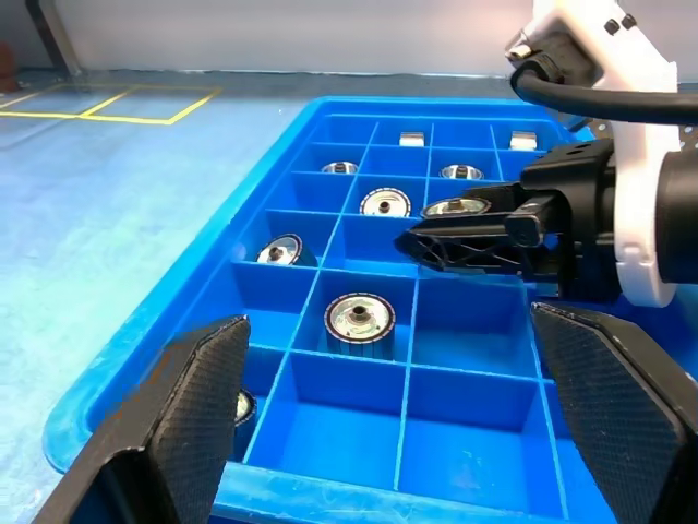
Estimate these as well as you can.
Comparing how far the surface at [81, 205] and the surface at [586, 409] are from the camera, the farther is the surface at [81, 205].
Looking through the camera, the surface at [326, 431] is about 0.204 m away.
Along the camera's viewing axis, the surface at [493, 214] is 0.186 m out.
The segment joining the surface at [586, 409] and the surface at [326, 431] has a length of 0.144 m.
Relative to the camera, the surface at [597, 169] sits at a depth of 0.155 m.
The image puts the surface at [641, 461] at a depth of 0.068 m.
